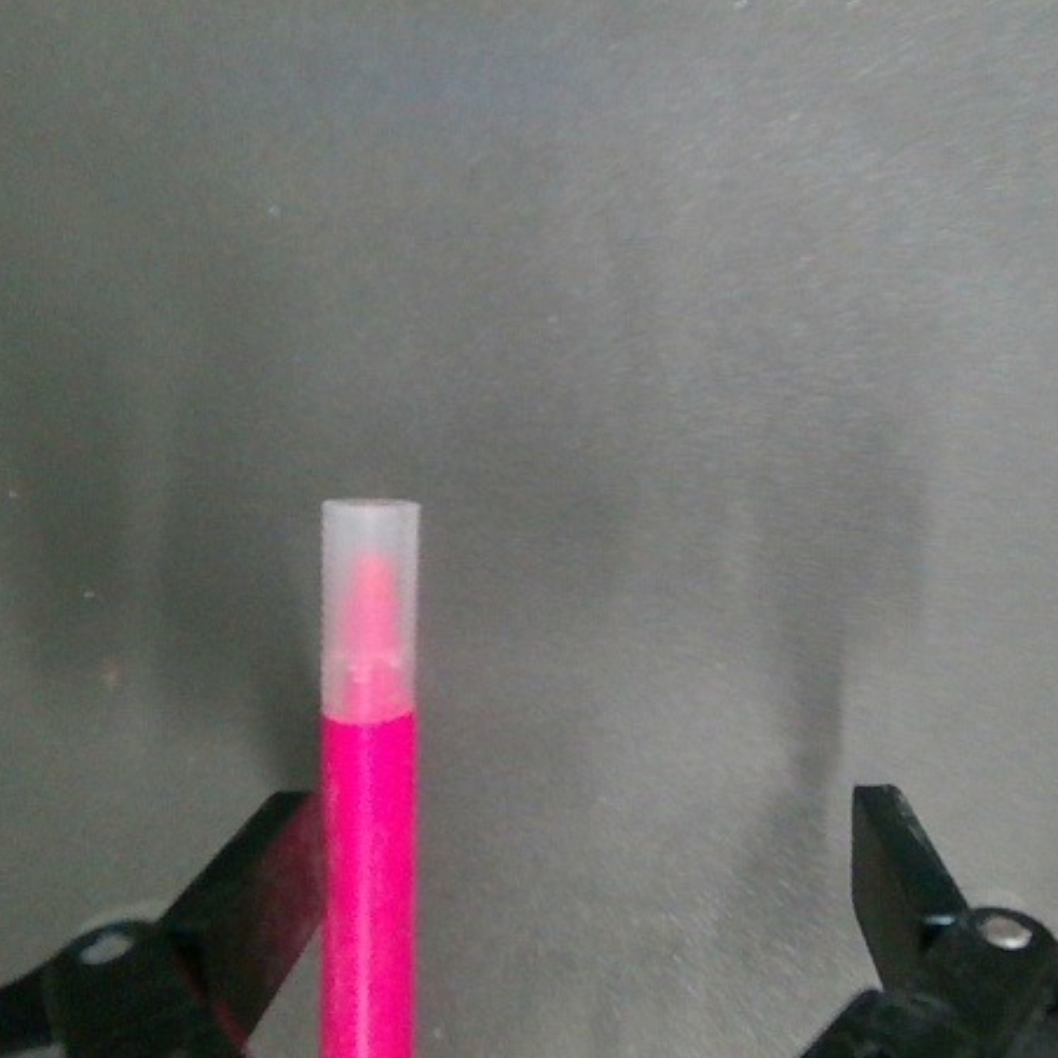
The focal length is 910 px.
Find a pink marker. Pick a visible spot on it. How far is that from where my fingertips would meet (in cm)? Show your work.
Where the fingertips would meet: at (591, 849), depth ≈ 16.4 cm
Pink marker: at (368, 719), depth ≈ 14.8 cm
Ahead = object depth - fingertip depth = 14.8 - 16.4 = -1.6 cm
Right of the fingertips ≈ -3.5 cm
Down from the fingertips ≈ -2.7 cm
Total distance = √(ahead² + right² + down²) = √((-1.6)² + (-3.5)² + (-2.7)²) = 4.7 cm
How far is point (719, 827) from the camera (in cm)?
16.4
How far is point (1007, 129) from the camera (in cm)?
15.6
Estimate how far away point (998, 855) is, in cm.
16.7
